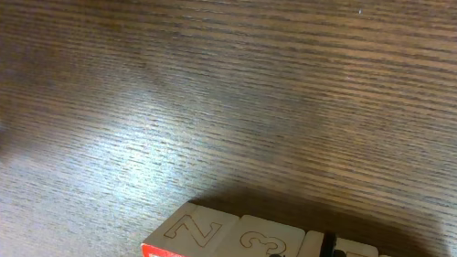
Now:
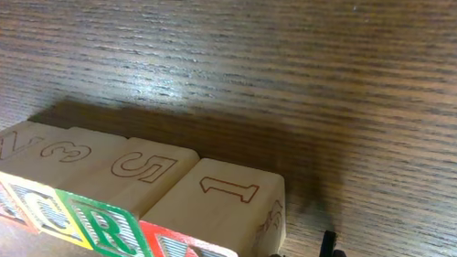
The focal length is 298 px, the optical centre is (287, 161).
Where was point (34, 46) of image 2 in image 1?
[234, 147]
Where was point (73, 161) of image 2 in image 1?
[266, 249]
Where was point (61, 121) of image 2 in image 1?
[219, 203]
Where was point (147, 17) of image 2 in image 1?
[370, 149]
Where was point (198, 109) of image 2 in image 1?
[383, 214]
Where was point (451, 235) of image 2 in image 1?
out of view
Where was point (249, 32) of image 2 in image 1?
out of view
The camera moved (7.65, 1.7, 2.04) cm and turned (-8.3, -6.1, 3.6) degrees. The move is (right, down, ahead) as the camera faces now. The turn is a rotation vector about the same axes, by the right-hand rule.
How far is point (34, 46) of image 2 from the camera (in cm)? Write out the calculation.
In image 1: (234, 147)
Lens distortion: small
With the camera's turn undone = (234, 147) rotated by (8.3, 6.1, -3.6) degrees = (264, 106)
Shift in x = 264 - 34 = 230 px
Pixels from centre = 264 - 287 = -23 px
Depth = (focal length * move right - pixels from centre * move ahead) / shift = (298 * 7.65 - (-23) * 2.04) / 230 = (2279.7 - (-46.92)) / 230 = 2326.62 / 230 = 10.1 cm
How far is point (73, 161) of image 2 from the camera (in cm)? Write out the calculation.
In image 1: (266, 249)
Lens distortion: small
With the camera's turn undone = (266, 249) rotated by (8.3, 6.1, -3.6) degrees = (302, 204)
Shift in x = 302 - 73 = 229 px
Pixels from centre = 302 - 287 = 15 px
Depth = (focal length * move right - pixels from centre * move ahead) / shift = (298 * 7.65 - 15 * 2.04) / 229 = (2279.7 - 30.6) / 229 = 2249.1 / 229 = 9.8 cm
